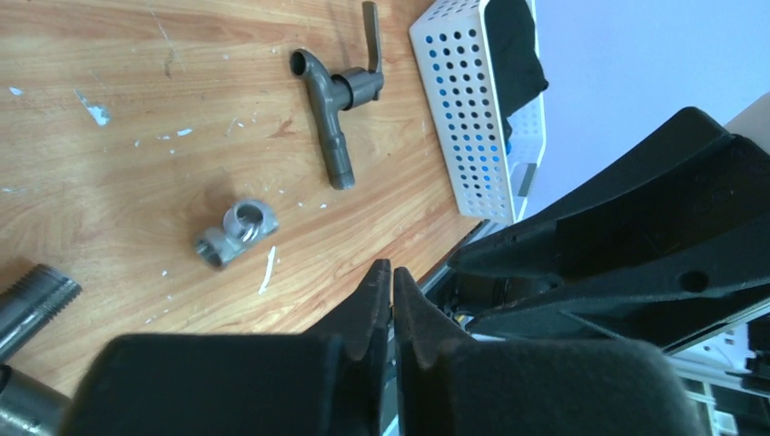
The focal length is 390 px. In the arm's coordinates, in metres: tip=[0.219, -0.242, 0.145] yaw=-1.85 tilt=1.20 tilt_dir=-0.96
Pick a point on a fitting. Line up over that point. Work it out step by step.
Fitting: pixel (250, 222)
Where the gripper would land: (191, 244)
Gap right in the picture ≈ 0.020 m
Gap up in the picture ≈ 0.012 m
Picture right, in the arm's axes = (cos(yaw), sin(yaw)) = (cos(-1.85), sin(-1.85)) = (-0.276, -0.961)
Picture up, in the arm's axes = (-sin(yaw), cos(yaw)) = (0.961, -0.276)
Move = gap right × picture right + gap up × picture up = 0.020 × (-0.276, -0.961) + 0.012 × (0.961, -0.276) = (0.006, -0.023) m
Goal = tip + move = (0.219, -0.242) + (0.006, -0.023) = (0.225, -0.265) m
Length of the move = √(0.006² + (-0.023)²) = 0.024 m
Already lined up (within 0.02 m)? 0.024 ≥ 0.02, so no
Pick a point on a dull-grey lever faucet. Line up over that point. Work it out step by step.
Dull-grey lever faucet: pixel (340, 91)
Where the gripper would land: (191, 244)
Gap right in the picture ≈ 0.106 m
Gap up in the picture ≈ 0.106 m
Picture right, in the arm's axes = (cos(yaw), sin(yaw)) = (cos(-1.85), sin(-1.85)) = (-0.276, -0.961)
Picture up, in the arm's axes = (-sin(yaw), cos(yaw)) = (0.961, -0.276)
Move = gap right × picture right + gap up × picture up = 0.106 × (-0.276, -0.961) + 0.106 × (0.961, -0.276) = (0.073, -0.131) m
Goal = tip + move = (0.219, -0.242) + (0.073, -0.131) = (0.292, -0.373) m
Length of the move = √(0.073² + (-0.131)²) = 0.150 m
Already lined up (within 0.02 m)? 0.150 ≥ 0.02, so no
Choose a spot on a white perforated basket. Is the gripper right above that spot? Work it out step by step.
White perforated basket: pixel (490, 174)
Where the gripper would land: (191, 244)
Gap right in the picture ≈ 0.353 m
Gap up in the picture ≈ 0.057 m
Picture right, in the arm's axes = (cos(yaw), sin(yaw)) = (cos(-1.85), sin(-1.85)) = (-0.276, -0.961)
Picture up, in the arm's axes = (-sin(yaw), cos(yaw)) = (0.961, -0.276)
Move = gap right × picture right + gap up × picture up = 0.353 × (-0.276, -0.961) + 0.057 × (0.961, -0.276) = (-0.043, -0.355) m
Goal = tip + move = (0.219, -0.242) + (-0.043, -0.355) = (0.176, -0.597) m
Length of the move = √((-0.043)² + (-0.355)²) = 0.358 m
Lined up (within 0.02 m)? 0.358 ≥ 0.02, so no
